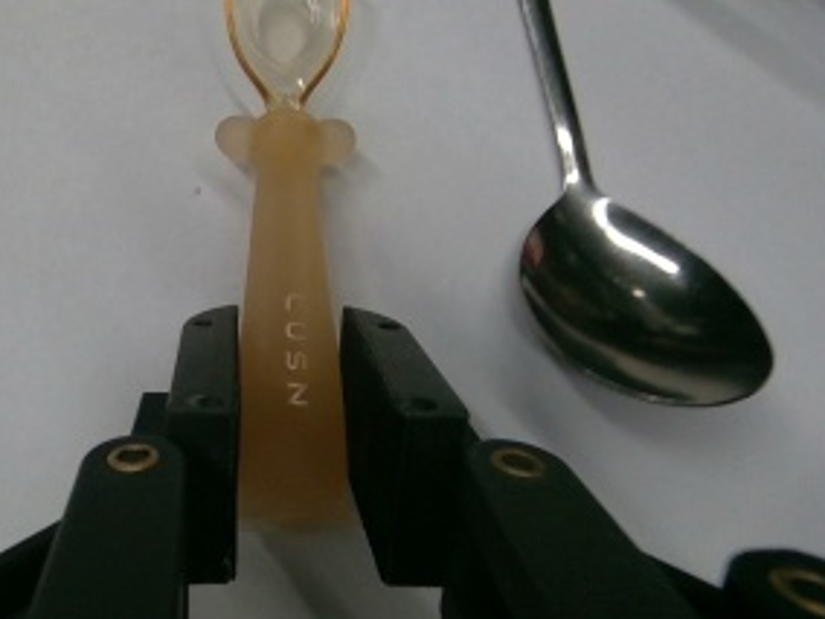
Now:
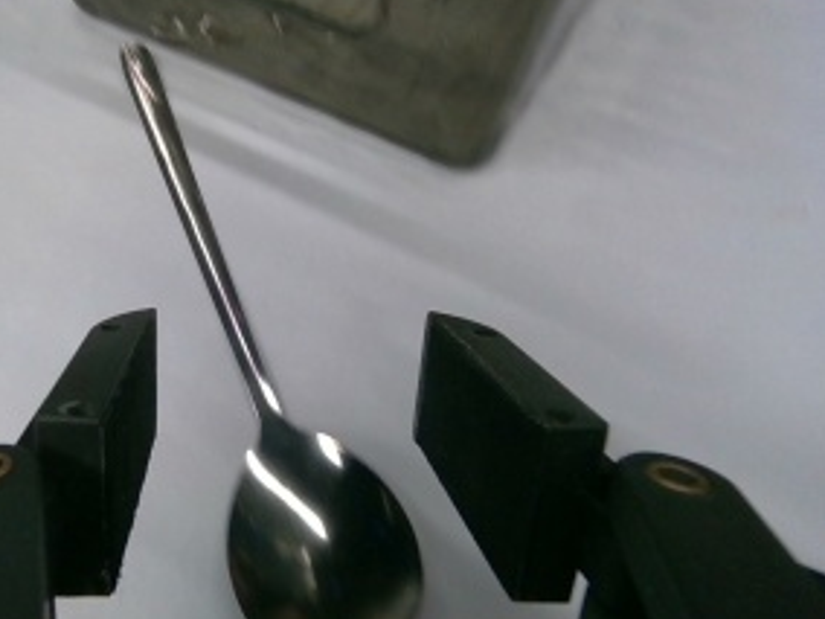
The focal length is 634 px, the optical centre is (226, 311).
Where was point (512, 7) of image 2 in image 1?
out of view
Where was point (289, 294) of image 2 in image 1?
[619, 76]
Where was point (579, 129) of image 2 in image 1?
out of view
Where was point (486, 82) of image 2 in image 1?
out of view
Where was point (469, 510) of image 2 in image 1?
on the gripper
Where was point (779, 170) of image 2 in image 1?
out of view
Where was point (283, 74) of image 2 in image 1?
out of view
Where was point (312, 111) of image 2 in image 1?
out of view
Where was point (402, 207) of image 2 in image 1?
[772, 25]
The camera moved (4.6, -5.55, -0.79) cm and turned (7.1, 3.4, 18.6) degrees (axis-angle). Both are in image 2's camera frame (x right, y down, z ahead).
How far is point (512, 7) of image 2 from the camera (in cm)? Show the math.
Same point in image 1: out of view, so can't triangulate
Depth by eye: about 12.7 cm
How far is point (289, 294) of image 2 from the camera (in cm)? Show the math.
Same point in image 1: (619, 76)
Lens distortion: small
Corrected for the turn = (619, 76) rotated by (-7.1, -3.4, -18.6) degrees = (478, 69)
Shift in y = 69 - 294 = -225 px
Pixels from centre = 69 - 311 = -242 px
Depth = (focal length * move down - pixels from centre * move ahead) / shift = (634 * (-5.55) - (-242) * (-0.79)) / (-225) = (-3518.7 - 191.18) / (-225) = -3709.88 / (-225) = 16.5 cm
